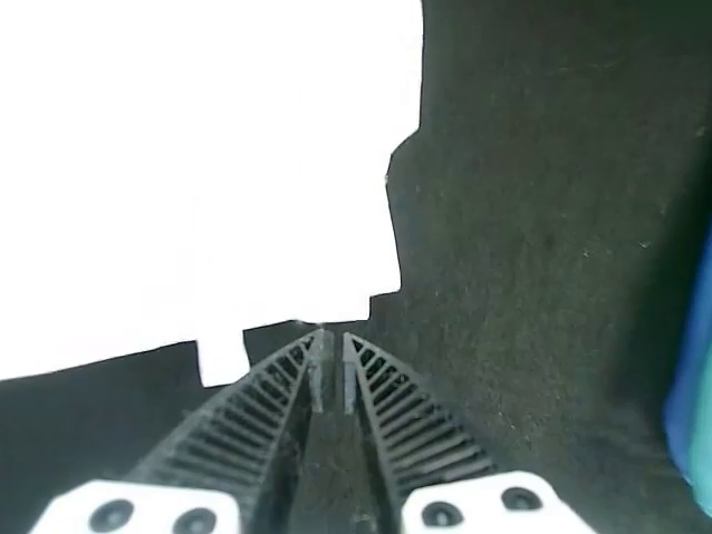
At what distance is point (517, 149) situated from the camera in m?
0.166

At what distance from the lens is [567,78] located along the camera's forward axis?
6.41 inches

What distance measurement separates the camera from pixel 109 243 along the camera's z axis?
0.166 m

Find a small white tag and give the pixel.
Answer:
[220, 359]

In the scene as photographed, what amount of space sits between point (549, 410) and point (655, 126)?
0.100 metres

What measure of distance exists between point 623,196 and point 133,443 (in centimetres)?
18.8

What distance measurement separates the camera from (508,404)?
0.580 feet

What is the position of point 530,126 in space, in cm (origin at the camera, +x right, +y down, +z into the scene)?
(5.7, -4.6, 16.5)

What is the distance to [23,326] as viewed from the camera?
17.6 cm

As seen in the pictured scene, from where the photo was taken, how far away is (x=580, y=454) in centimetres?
17.8

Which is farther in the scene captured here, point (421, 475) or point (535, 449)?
point (535, 449)

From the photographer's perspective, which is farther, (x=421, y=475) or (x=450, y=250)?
(x=450, y=250)

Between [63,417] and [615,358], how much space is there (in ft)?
0.636

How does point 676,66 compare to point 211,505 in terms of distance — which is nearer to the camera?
point 211,505

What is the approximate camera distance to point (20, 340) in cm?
17.7

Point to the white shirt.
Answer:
(200,166)

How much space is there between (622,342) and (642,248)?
32 millimetres

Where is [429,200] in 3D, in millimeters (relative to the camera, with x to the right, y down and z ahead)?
(24, -22, 169)

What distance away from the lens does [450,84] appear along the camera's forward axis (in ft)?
0.538
